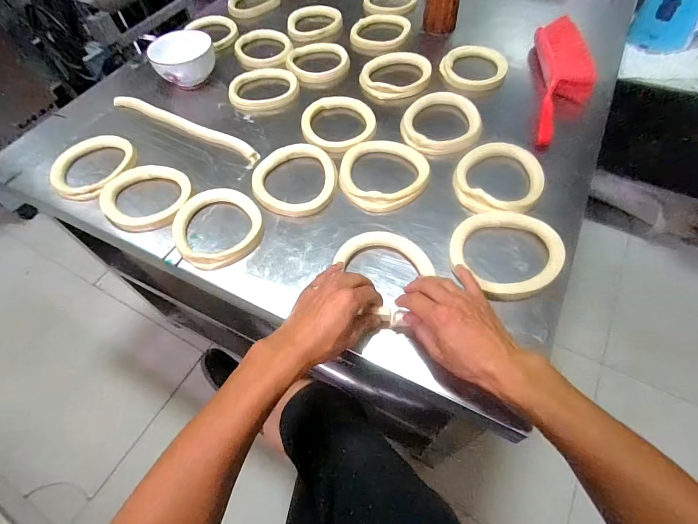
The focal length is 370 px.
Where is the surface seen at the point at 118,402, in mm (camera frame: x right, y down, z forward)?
(-849, 518, 1364)

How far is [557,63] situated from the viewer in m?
0.73

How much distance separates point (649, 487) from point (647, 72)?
1.35 metres

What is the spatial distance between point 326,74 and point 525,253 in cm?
59.9

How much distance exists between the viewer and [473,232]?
0.56 m

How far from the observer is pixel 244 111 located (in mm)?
786

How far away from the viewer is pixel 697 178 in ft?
3.93

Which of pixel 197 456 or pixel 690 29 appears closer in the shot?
pixel 197 456

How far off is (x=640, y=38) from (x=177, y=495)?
165.9cm

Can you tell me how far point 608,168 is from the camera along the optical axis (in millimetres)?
1396

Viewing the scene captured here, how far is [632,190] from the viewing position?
1367 mm

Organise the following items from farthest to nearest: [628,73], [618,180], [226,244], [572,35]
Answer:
[618,180]
[628,73]
[572,35]
[226,244]

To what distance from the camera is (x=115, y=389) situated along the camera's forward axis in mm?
1377

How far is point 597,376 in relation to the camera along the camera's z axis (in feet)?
3.88

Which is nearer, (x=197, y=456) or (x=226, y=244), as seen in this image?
(x=197, y=456)

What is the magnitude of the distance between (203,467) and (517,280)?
439mm

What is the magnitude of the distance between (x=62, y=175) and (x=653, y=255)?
192.6 centimetres

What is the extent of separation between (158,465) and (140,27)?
2.63m

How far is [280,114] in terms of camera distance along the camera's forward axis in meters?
0.79

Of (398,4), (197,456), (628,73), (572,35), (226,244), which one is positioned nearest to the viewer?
(197,456)

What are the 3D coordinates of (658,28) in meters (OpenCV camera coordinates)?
(0.956, -0.722, 1.146)

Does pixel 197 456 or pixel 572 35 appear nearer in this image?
pixel 197 456

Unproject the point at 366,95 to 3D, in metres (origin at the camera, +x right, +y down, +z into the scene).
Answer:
(0.038, -0.355, 0.789)
